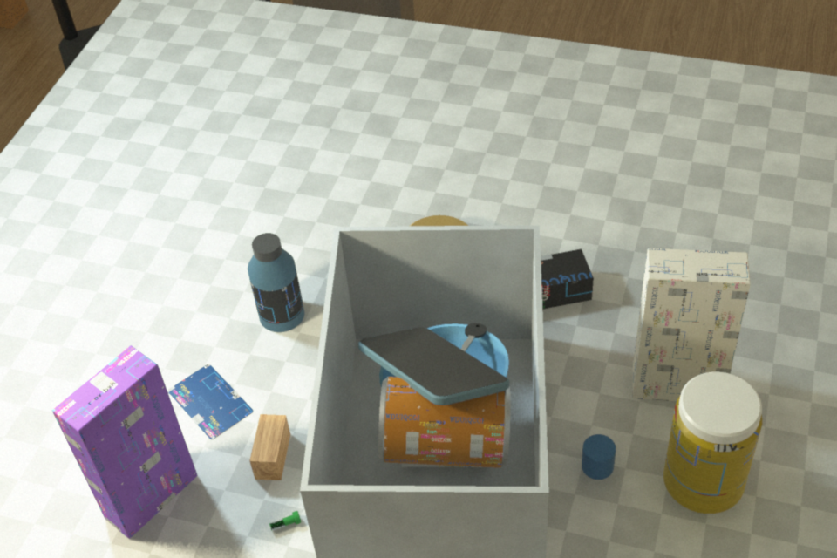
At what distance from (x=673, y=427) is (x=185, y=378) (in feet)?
1.691

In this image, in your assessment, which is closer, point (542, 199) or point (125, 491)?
point (125, 491)

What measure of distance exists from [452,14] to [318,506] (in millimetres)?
2368

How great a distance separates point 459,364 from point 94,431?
31.9 centimetres

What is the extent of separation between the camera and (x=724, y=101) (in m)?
1.502

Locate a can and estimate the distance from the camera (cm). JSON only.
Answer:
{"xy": [442, 428], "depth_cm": 98.0}

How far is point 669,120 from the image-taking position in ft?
4.867

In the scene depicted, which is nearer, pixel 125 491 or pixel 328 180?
pixel 125 491

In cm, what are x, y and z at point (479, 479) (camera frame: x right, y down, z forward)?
(5.9, 19.5, 113.9)

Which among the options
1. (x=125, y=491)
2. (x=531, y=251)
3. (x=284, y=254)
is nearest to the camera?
(x=125, y=491)

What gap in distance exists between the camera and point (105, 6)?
3.267 meters

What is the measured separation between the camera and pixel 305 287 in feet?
4.355

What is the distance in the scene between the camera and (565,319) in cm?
127.3

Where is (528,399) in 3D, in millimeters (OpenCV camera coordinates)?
(113, 124, 1200)

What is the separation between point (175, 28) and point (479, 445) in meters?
0.947

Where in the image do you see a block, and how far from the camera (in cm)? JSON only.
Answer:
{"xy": [270, 447], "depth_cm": 114.3}

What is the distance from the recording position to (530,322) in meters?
1.233

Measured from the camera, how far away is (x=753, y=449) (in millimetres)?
1043

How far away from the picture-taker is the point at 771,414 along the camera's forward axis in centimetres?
117.5
